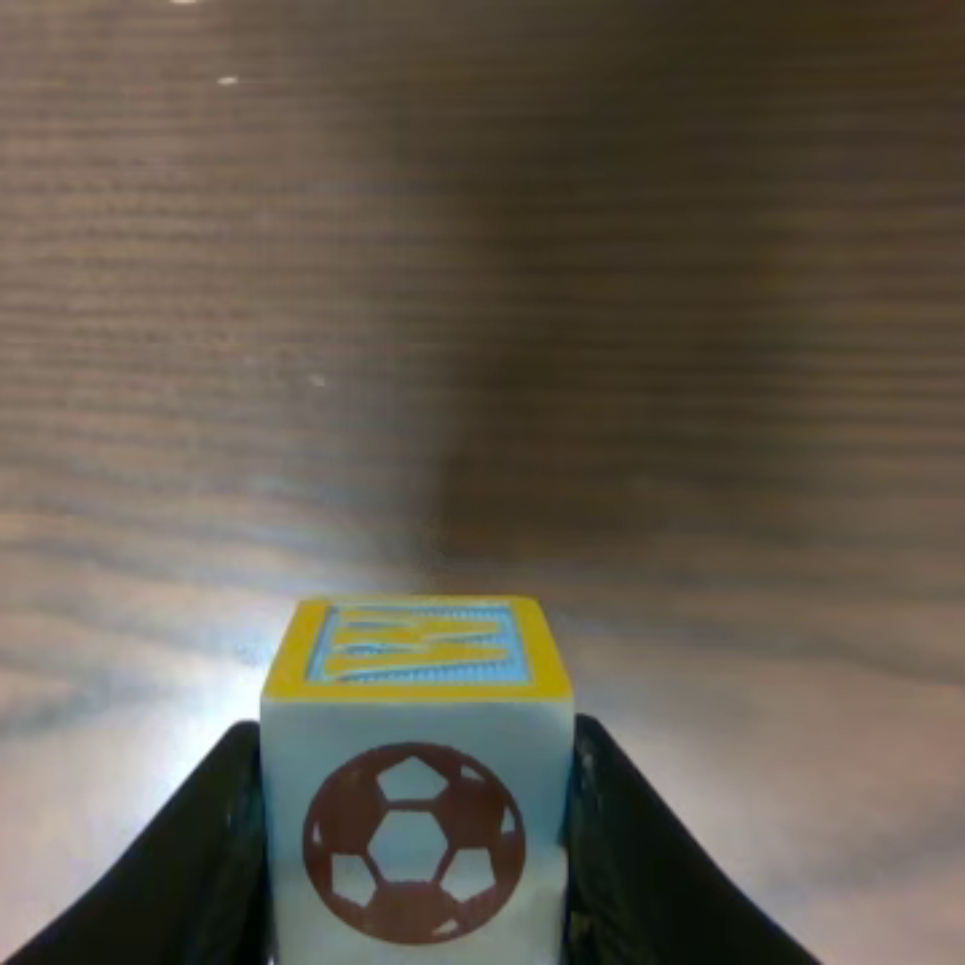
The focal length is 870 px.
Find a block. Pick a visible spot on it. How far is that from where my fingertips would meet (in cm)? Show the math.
Where the fingertips would meet: at (400, 798), depth ≈ 9.5 cm
Block: at (419, 719), depth ≈ 7.9 cm
Ahead = object depth - fingertip depth = 7.9 - 9.5 = -1.6 cm
Right of the fingertips ≈ 0.2 cm
Down from the fingertips ≈ -1.3 cm
Distance = √(ahead² + right² + down²) = √((-1.6)² + 0.2² + (-1.3)²) = 2.1 cm
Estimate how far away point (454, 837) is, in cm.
8.1
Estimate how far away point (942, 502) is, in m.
0.144
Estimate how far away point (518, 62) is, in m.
0.153
